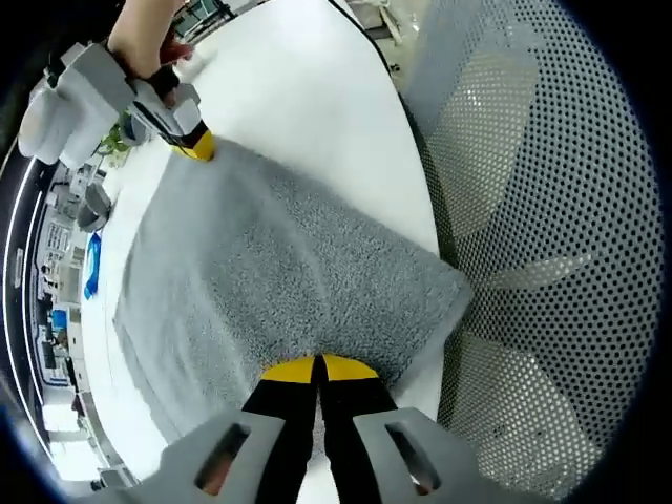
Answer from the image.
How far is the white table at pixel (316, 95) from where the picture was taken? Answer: 17.1 cm
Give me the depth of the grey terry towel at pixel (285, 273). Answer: 13.3 cm
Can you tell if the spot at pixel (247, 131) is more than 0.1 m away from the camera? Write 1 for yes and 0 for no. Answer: 1
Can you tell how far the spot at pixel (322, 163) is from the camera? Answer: 15.0 cm
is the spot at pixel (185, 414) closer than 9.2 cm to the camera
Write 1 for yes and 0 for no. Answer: 0
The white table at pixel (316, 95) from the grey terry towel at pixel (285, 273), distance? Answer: 16.9 cm
